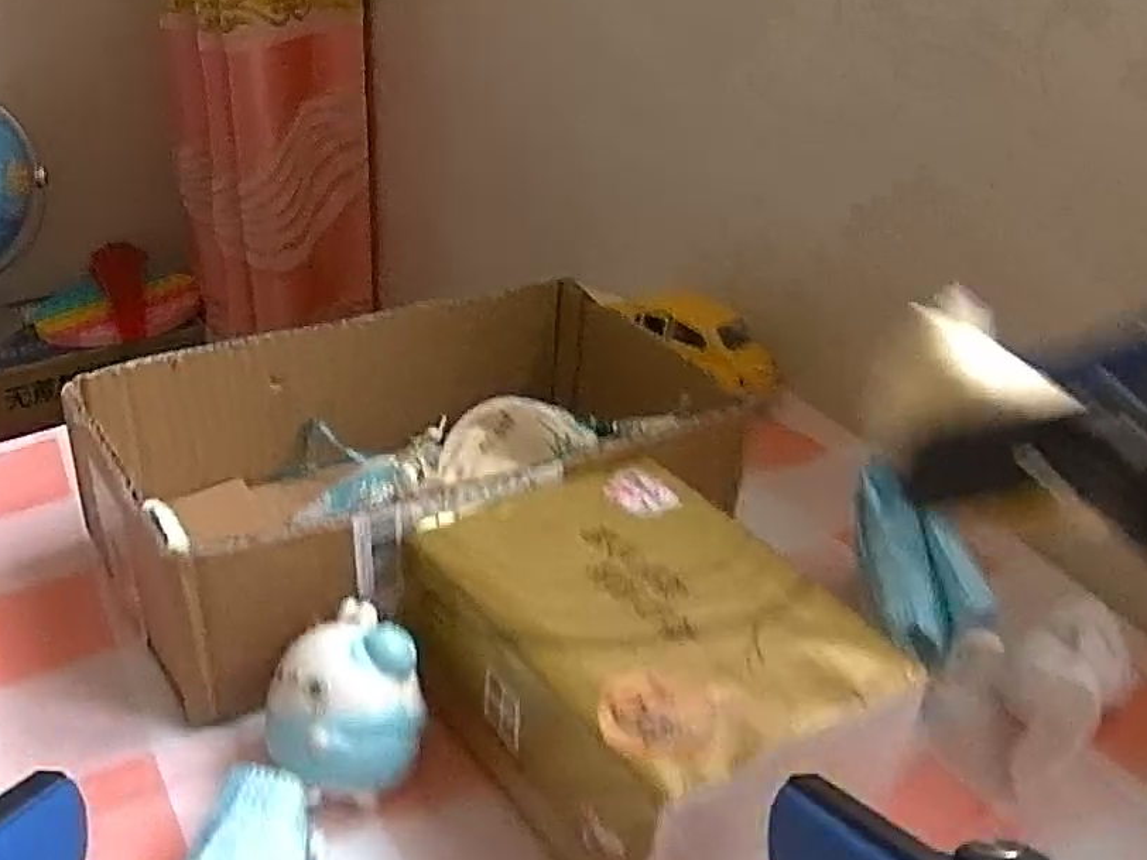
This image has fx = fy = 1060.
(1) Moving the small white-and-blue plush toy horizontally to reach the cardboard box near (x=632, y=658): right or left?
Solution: right
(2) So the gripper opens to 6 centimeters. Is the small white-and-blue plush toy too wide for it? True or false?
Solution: false
